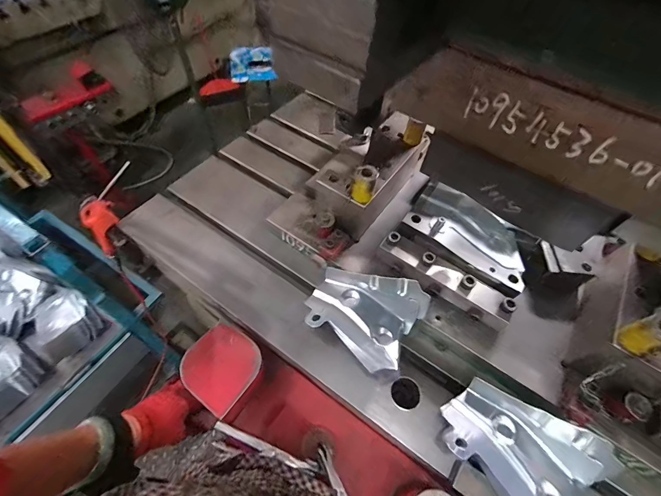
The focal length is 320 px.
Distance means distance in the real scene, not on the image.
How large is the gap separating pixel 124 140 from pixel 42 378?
5.025 ft

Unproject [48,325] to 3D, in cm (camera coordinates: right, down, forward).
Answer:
(-71.1, 19.5, 79.6)

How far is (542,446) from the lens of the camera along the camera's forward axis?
1.531ft

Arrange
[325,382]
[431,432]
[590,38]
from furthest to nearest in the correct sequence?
[325,382] → [431,432] → [590,38]

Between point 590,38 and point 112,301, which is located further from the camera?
point 112,301

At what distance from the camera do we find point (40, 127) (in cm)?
118.1

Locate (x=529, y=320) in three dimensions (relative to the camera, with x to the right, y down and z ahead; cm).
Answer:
(35.9, 13.1, 57.1)

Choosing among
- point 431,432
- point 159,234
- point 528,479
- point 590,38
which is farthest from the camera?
point 159,234

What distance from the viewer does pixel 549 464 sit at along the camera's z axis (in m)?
0.47

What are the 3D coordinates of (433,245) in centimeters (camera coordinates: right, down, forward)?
(19.2, -0.4, 58.8)

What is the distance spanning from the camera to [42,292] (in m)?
0.86

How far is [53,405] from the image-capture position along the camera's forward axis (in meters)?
0.77

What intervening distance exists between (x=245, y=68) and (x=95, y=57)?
72.4 centimetres

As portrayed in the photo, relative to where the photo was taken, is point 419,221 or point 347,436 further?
point 419,221

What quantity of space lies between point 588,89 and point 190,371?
597mm

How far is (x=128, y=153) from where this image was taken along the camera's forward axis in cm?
181.0

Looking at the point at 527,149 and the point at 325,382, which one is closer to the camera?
the point at 527,149

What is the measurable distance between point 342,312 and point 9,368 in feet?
2.56

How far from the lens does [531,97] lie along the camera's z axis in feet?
0.97

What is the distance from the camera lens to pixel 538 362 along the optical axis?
0.55 meters

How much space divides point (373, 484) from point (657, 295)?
0.60 meters

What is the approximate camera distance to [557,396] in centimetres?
52.6

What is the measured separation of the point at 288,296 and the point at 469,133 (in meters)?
0.45
